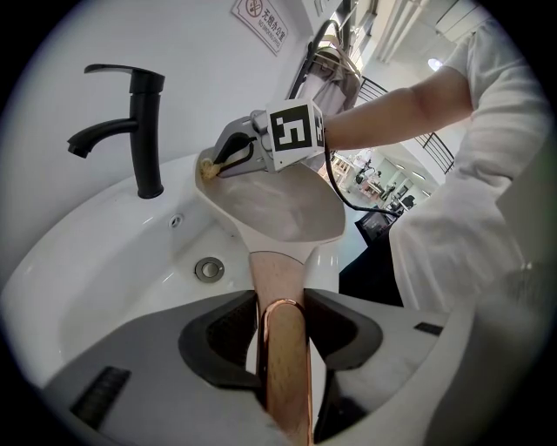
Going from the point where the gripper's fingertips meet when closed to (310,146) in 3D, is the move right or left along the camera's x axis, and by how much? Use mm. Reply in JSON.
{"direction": "right", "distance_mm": 30}

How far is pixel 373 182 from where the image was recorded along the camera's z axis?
3.491 metres

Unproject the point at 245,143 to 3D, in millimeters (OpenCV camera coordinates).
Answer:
(-58, -142, 203)

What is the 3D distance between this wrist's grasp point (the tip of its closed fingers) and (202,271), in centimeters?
21.8

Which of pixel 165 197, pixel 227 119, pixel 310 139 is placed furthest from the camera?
pixel 227 119

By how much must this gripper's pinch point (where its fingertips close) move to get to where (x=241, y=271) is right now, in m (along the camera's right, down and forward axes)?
(-0.090, 0.049, 0.162)

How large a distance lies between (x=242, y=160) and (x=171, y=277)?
26.2cm

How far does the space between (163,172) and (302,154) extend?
0.263 meters

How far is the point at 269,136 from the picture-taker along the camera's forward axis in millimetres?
167

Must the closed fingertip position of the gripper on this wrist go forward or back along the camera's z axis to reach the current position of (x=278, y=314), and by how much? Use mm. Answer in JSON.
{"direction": "back", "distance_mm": 31}

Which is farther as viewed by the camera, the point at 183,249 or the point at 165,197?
the point at 183,249

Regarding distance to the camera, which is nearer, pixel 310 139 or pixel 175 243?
pixel 310 139

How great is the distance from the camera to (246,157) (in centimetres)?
21.0

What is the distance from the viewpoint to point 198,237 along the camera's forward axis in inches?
10.70

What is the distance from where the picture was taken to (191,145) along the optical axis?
26.7cm

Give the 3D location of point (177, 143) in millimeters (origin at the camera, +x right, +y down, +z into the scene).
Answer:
(-232, -187, 227)

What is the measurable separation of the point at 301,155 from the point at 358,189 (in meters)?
4.388

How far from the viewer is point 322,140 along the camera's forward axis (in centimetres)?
16.5

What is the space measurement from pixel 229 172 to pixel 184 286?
23.6cm

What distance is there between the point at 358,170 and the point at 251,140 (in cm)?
423.4

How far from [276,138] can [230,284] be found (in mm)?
271

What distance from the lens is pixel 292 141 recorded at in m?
0.149

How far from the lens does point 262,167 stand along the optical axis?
213 mm

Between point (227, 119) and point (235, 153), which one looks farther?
point (227, 119)

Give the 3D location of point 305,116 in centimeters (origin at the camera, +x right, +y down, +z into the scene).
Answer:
(3.2, -12.9, 12.7)

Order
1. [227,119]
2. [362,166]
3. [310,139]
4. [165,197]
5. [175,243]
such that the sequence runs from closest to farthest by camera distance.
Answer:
[310,139], [165,197], [175,243], [227,119], [362,166]

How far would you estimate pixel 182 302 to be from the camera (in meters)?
0.185
